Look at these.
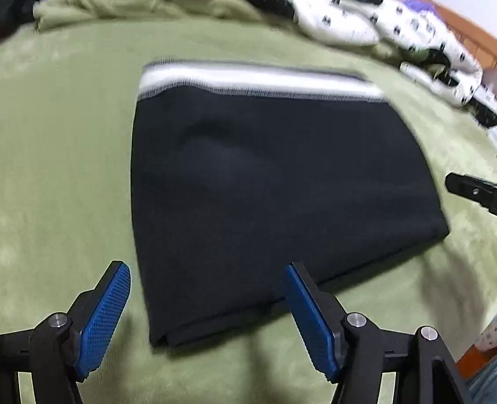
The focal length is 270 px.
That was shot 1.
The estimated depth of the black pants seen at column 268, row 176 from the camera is 21 cm.
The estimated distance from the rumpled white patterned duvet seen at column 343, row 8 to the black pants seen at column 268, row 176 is 75 cm.
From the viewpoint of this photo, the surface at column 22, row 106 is 25 cm away.
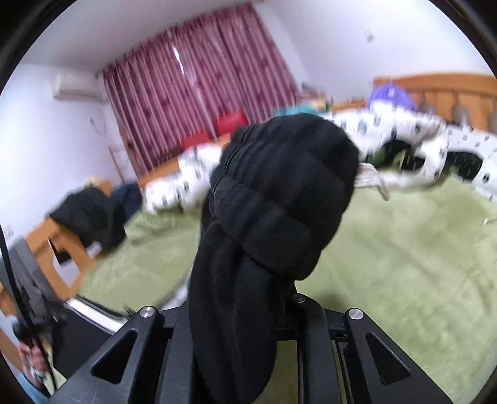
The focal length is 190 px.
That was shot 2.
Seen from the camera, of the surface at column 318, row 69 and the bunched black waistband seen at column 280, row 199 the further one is the surface at column 318, row 69.
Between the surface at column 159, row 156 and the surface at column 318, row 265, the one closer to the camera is the surface at column 318, row 265.
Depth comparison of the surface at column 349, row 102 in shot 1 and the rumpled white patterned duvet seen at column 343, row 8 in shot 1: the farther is the rumpled white patterned duvet seen at column 343, row 8 in shot 1.
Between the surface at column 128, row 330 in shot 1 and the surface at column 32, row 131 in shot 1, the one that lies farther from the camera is the surface at column 32, row 131 in shot 1.
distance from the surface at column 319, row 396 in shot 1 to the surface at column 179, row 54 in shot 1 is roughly 50 cm
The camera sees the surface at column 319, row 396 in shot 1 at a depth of 14 cm.
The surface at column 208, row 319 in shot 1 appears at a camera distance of 13 cm.
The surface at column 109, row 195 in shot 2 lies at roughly 99 cm from the camera.
